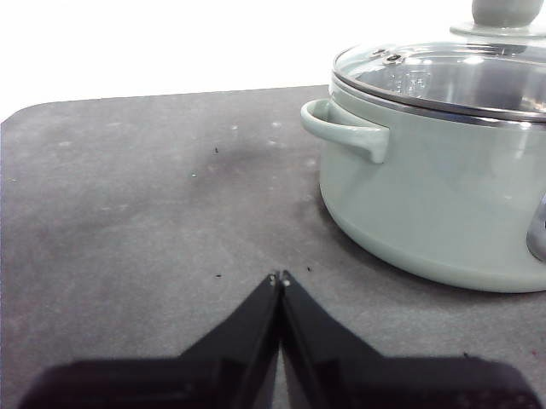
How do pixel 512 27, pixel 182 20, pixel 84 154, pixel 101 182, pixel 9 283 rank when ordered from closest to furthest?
pixel 512 27, pixel 9 283, pixel 101 182, pixel 84 154, pixel 182 20

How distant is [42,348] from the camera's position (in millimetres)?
256

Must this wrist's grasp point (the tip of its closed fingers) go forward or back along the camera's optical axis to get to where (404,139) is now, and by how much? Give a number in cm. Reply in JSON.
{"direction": "forward", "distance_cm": 10.6}

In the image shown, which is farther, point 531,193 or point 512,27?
point 512,27

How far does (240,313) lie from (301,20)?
29.19 inches

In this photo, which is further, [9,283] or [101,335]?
[9,283]

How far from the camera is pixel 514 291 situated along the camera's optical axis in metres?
0.27

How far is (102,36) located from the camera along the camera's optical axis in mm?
687

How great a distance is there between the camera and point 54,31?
0.67 meters

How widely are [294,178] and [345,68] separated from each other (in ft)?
0.55

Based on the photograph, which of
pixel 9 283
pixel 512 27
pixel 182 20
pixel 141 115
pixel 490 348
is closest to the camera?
pixel 490 348

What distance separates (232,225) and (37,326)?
0.565 ft

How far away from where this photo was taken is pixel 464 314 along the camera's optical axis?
0.27 m

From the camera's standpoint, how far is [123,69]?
0.72 meters

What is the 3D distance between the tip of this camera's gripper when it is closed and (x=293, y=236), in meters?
0.22

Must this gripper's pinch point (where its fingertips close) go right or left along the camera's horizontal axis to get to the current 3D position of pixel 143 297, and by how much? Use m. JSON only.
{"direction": "left", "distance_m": 0.102}

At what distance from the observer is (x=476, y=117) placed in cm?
21.3

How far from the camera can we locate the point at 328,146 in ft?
1.02

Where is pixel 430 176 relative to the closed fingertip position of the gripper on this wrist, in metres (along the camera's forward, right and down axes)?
(0.105, 0.093, -0.044)

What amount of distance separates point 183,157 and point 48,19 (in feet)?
1.30

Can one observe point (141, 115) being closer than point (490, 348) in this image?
No

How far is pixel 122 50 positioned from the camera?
70.5 cm

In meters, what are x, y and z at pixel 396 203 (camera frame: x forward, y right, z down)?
(0.261, 0.079, -0.001)

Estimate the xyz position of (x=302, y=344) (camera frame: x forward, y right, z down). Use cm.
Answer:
(8.4, 0.5, 3.0)

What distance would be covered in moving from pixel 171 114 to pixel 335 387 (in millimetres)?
651

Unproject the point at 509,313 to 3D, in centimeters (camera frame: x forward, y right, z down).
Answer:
(26.8, 15.9, 7.5)
